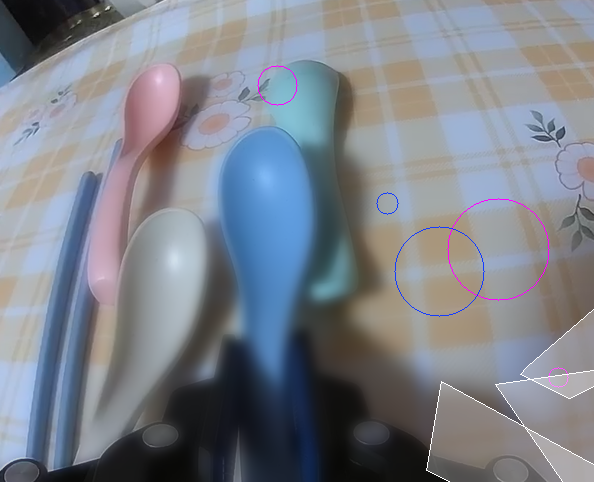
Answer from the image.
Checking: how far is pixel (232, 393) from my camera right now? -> 9.3 centimeters.
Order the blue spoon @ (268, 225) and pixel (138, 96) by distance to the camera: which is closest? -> The blue spoon @ (268, 225).
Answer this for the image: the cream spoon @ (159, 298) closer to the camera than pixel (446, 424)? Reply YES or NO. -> NO.
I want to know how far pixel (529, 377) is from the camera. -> 11.2 centimeters.
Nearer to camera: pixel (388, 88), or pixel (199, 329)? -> Pixel (199, 329).
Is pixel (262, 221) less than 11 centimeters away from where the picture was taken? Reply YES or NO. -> NO.
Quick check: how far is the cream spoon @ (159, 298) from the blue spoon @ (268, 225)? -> 4.7 centimeters.
